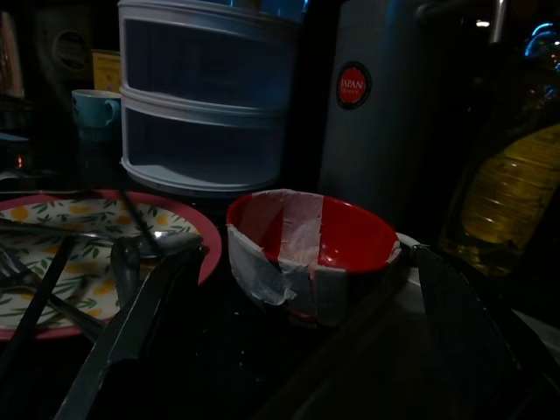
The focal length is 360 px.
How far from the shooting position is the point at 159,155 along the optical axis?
50.8 cm

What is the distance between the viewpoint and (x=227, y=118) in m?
0.419

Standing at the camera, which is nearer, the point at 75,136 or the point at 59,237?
the point at 59,237

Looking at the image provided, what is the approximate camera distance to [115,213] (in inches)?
13.78

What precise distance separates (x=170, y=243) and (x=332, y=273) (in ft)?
0.507

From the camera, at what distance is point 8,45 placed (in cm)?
62.2

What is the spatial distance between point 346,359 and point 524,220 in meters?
0.240

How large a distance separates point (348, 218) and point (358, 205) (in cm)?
10.8

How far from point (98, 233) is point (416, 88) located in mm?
332

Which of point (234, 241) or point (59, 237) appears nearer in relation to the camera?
point (234, 241)

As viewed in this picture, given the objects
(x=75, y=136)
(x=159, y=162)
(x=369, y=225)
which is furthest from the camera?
(x=75, y=136)

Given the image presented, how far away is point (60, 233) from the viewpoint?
299 millimetres

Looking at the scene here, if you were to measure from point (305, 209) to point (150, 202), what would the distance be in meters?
0.169

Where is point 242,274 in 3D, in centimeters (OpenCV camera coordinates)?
(-2.5, 4.9, 22.5)

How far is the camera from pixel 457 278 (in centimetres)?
8.6

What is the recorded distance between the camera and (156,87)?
47.2 cm

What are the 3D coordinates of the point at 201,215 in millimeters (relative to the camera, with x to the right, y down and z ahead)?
(-80, 17, 353)

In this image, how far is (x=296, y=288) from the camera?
20.4cm

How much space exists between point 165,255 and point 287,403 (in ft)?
0.449

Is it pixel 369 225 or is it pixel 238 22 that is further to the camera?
pixel 238 22

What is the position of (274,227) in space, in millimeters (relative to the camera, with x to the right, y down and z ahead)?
(-6, 26, 315)

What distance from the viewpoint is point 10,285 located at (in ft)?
0.731

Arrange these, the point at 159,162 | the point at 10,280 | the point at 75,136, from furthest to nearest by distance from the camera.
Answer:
the point at 75,136 → the point at 159,162 → the point at 10,280
